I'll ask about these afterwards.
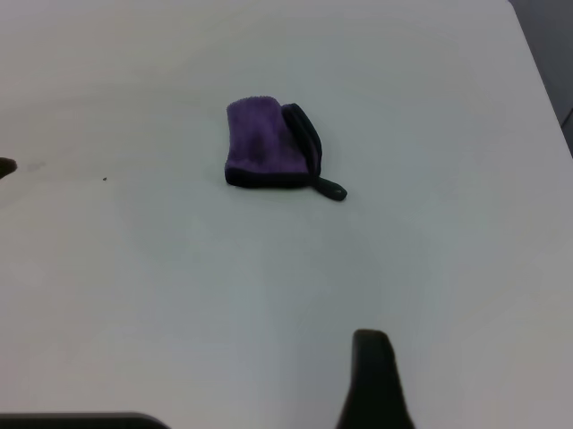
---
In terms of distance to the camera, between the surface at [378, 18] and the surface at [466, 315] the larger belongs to the surface at [378, 18].
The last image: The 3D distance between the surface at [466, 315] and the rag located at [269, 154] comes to 9.9in.
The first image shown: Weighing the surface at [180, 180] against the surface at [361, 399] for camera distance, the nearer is the surface at [361, 399].
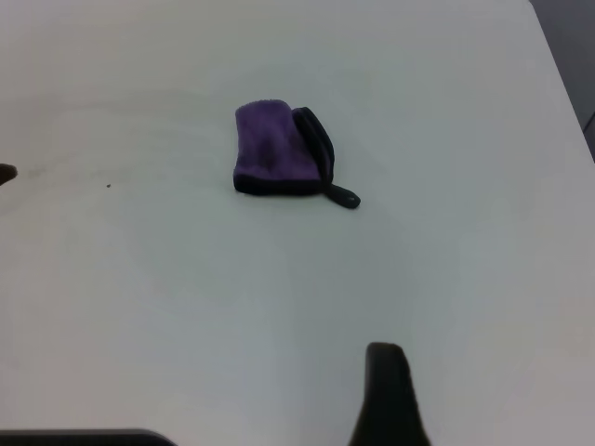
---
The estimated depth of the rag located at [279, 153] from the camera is 22.8in.
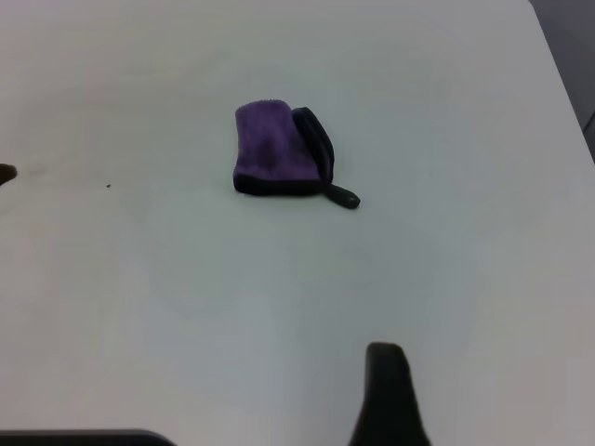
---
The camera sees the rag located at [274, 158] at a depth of 22.7in.
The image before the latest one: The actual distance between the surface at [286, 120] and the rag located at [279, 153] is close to 1.7in.
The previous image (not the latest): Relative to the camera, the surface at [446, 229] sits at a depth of 21.9in.
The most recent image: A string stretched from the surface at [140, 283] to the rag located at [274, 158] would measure 7.1in.
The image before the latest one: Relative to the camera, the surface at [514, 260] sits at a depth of 21.2in.
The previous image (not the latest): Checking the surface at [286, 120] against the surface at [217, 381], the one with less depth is the surface at [217, 381].
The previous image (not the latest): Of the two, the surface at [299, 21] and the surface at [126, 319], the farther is the surface at [299, 21].
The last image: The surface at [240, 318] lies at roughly 19.8in from the camera.
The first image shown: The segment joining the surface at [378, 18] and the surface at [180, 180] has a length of 14.3in.
